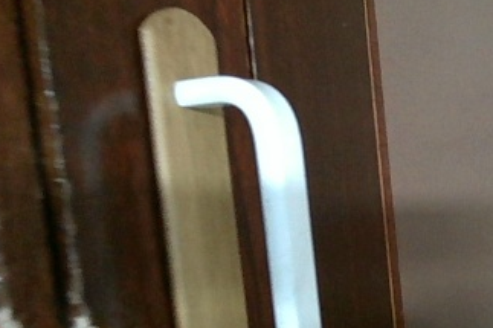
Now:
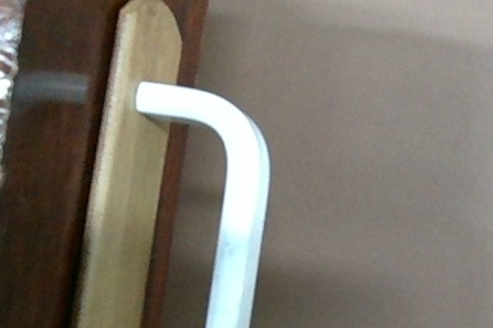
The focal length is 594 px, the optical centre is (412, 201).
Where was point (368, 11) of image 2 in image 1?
out of view
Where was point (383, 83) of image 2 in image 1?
out of view
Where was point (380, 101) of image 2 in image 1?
out of view
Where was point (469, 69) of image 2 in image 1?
out of view
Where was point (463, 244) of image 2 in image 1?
out of view
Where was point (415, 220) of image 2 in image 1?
out of view
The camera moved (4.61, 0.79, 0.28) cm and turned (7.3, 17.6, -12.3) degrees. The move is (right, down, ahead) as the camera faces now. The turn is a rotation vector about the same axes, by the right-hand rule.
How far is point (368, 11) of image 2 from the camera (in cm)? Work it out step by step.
Match in image 1: out of view, so can't triangulate
Depth by eye ≈ 29.3 cm
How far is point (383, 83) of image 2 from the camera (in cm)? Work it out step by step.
Match in image 1: out of view, so can't triangulate
Depth by eye ≈ 29.0 cm
